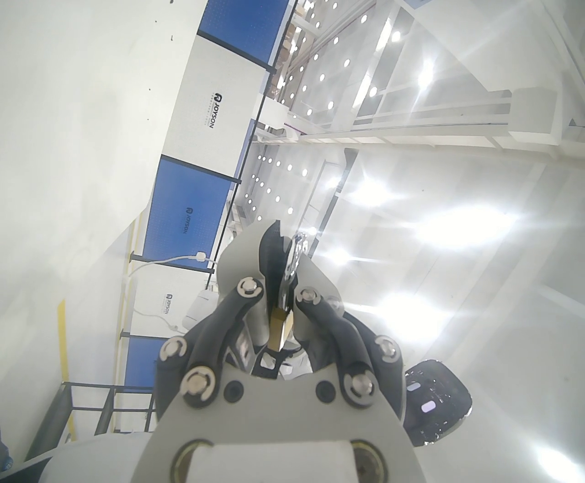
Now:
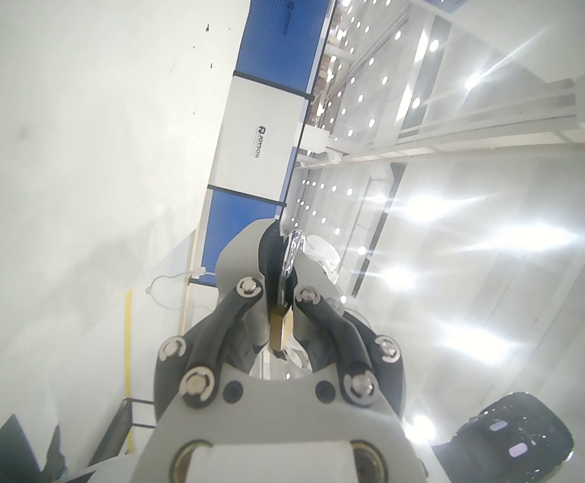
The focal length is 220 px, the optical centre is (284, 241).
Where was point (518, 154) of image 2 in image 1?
[454, 153]
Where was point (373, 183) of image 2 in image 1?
[327, 166]
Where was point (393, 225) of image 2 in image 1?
[342, 209]
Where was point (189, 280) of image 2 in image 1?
[131, 256]
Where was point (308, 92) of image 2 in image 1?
[270, 64]
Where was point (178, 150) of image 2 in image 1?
[132, 130]
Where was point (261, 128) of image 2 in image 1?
[217, 95]
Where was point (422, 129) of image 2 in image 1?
[375, 119]
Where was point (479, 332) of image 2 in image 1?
[405, 305]
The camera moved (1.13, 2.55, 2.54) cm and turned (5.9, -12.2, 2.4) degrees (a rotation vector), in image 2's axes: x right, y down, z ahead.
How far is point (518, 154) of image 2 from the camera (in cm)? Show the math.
Same point in image 1: (454, 153)
Lens distortion: too large to triangulate
Estimated depth ≈ 322.1 cm
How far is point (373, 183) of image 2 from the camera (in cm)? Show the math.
Same point in image 1: (327, 166)
Lens distortion: small
Without the rotation = (327, 166) rotated by (-5.9, 12.2, -2.4) degrees = (373, 184)
Disparity in y = 184 - 183 = 1 px, too small to triangulate
Estimated depth ≈ 712.7 cm
